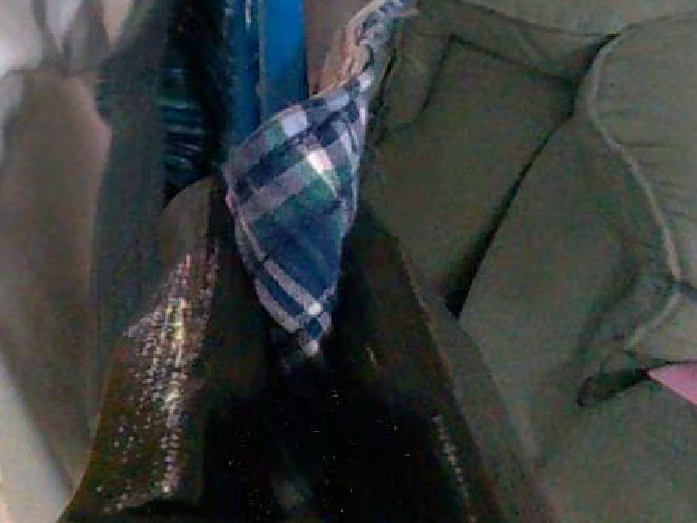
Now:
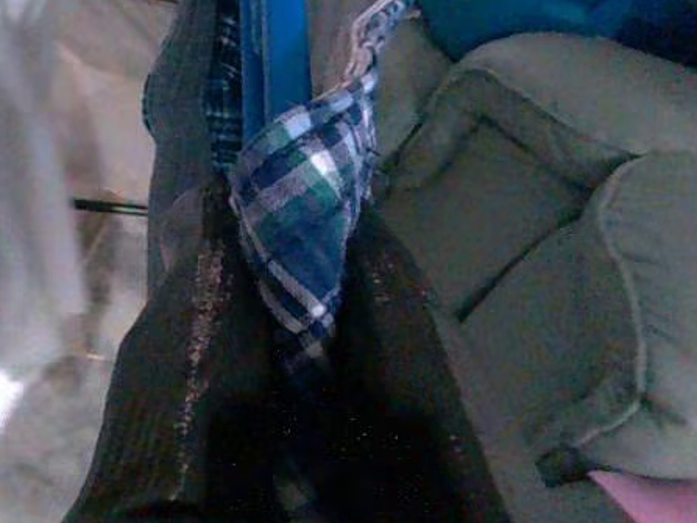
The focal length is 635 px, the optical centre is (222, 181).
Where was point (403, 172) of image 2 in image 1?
[388, 111]
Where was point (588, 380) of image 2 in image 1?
[625, 277]
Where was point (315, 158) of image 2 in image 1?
moved
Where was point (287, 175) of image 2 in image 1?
moved
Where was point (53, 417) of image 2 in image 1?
hidden
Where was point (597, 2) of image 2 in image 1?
out of view
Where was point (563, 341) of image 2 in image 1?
[591, 243]
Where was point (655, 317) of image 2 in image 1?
[675, 200]
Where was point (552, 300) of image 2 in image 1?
[569, 204]
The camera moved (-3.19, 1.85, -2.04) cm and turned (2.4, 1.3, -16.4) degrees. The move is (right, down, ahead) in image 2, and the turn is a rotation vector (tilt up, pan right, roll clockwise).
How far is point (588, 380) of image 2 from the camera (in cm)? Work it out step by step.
Match in image 1: (625, 277)
Lens distortion: small
With the camera's turn undone = (625, 277) rotated by (-2.4, -1.3, 16.4) degrees = (563, 411)
Parallax in y = 411 - 380 = 31 px
Pixels from centre = 411 - 181 = 230 px
Depth = (focal length * move down - pixels from centre * move ahead) / parallax = (635 * 1.85 - 230 * (-2.04)) / 31 = (1174.75 - (-469.2)) / 31 = 1643.95 / 31 = 53.0 cm
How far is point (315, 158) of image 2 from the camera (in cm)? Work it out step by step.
Match in image 1: it moved, so can't triangulate
Depth ≈ 6.7 cm
